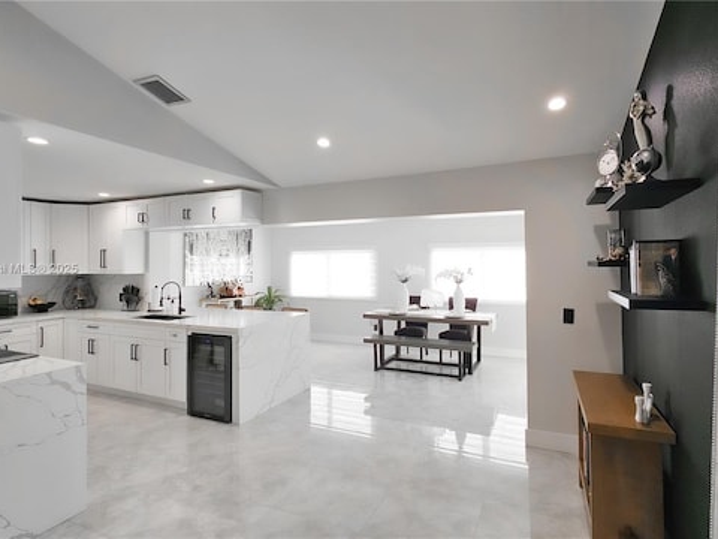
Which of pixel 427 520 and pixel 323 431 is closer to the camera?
pixel 427 520

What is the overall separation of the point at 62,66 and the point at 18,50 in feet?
0.71

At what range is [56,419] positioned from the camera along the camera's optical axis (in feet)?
7.56

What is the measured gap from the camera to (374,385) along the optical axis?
4.90 meters

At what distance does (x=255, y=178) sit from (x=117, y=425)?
2696 millimetres

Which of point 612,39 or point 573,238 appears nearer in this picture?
point 612,39

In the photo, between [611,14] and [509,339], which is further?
[509,339]

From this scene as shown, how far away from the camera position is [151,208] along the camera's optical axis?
485 cm

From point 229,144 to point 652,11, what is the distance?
312cm

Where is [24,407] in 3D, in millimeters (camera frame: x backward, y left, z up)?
(-2154, 1814, -750)

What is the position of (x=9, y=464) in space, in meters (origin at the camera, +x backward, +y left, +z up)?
(-2.09, 1.84, -1.03)

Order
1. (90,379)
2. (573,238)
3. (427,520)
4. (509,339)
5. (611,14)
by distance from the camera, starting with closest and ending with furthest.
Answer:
(611,14) → (427,520) → (573,238) → (90,379) → (509,339)

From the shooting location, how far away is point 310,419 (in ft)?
12.5

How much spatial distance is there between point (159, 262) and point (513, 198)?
15.4ft

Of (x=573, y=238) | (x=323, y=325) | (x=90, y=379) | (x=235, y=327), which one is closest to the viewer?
(x=573, y=238)

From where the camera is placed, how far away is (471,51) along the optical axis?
2.18m

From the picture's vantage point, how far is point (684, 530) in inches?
63.9

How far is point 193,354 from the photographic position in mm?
3907

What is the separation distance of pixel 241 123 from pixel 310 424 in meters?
2.74

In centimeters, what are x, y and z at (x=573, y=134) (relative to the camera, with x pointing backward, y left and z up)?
(-282, -156, 99)

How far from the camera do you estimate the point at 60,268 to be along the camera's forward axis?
16.8ft

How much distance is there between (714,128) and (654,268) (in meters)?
0.57

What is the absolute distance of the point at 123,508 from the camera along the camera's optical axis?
7.98 feet
